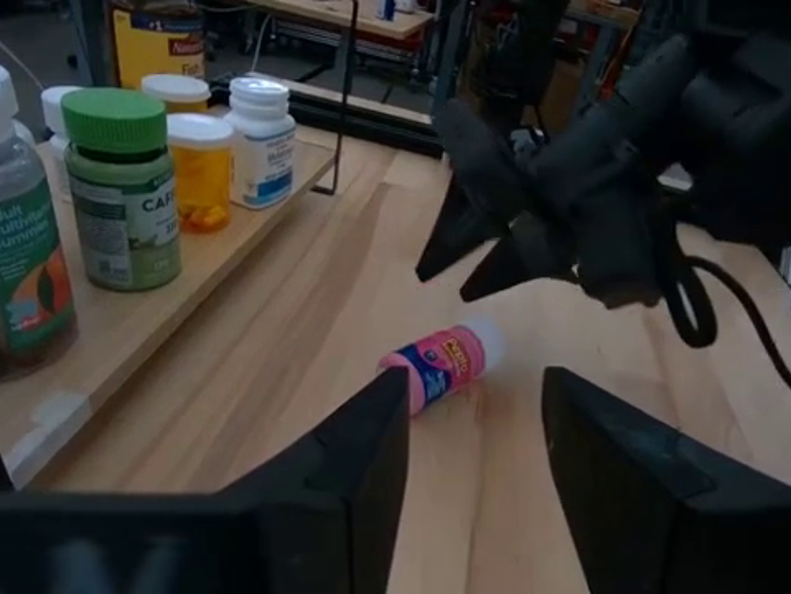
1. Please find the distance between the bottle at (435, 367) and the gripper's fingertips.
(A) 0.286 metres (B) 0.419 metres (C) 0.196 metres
(C)
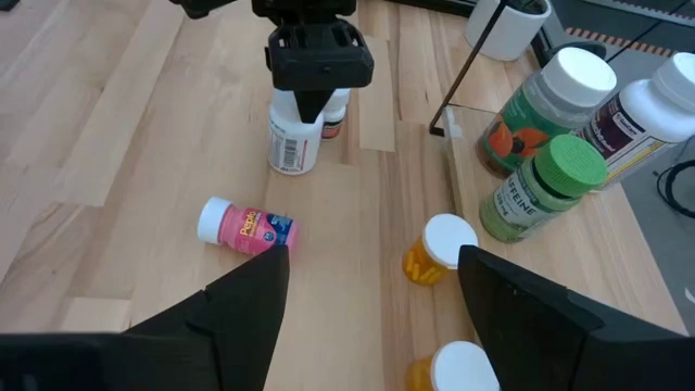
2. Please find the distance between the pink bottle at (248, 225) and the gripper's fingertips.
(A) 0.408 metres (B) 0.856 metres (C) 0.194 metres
(C)
